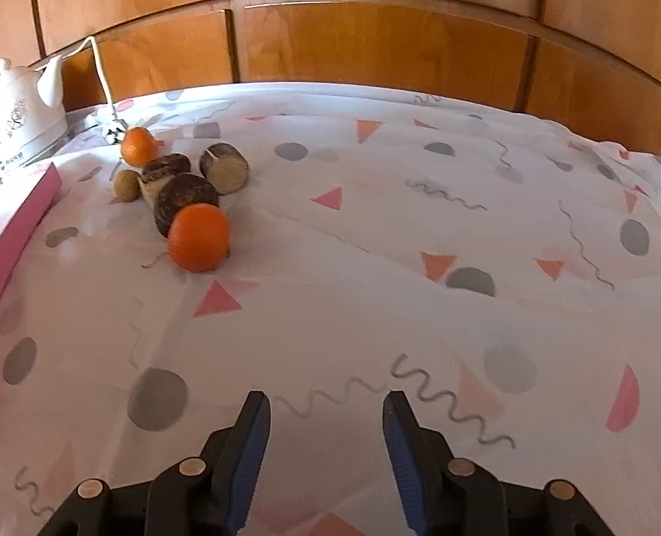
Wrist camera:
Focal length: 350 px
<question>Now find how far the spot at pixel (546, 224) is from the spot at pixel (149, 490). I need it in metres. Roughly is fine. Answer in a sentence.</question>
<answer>The actual distance between the spot at pixel (149, 490) and the spot at pixel (546, 224) is close to 0.29 m.</answer>
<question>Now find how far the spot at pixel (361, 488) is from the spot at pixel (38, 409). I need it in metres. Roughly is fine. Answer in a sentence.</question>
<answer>The actual distance between the spot at pixel (38, 409) and the spot at pixel (361, 488) is close to 0.16 m.</answer>
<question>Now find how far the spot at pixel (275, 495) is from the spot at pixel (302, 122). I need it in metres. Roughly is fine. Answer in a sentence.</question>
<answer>The actual distance between the spot at pixel (302, 122) and the spot at pixel (275, 495) is close to 0.31 m.</answer>
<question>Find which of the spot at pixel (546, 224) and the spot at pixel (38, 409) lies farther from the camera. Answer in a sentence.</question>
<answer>In this photo, of the spot at pixel (546, 224) and the spot at pixel (38, 409), the more distant one is the spot at pixel (546, 224).</answer>
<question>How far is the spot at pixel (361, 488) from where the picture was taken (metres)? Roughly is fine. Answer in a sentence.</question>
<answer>From where the picture was taken, the spot at pixel (361, 488) is about 0.11 m away.</answer>
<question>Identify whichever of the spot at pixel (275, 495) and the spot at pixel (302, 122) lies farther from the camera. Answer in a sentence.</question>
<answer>Of the spot at pixel (275, 495) and the spot at pixel (302, 122), the camera is farther from the spot at pixel (302, 122).</answer>
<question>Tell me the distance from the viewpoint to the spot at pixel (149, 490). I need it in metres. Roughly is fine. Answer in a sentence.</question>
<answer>The range from the camera to the spot at pixel (149, 490) is 0.06 m.</answer>
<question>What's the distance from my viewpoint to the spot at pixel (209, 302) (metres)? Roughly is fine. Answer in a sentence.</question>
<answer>In this image, the depth of the spot at pixel (209, 302) is roughly 0.18 m.</answer>
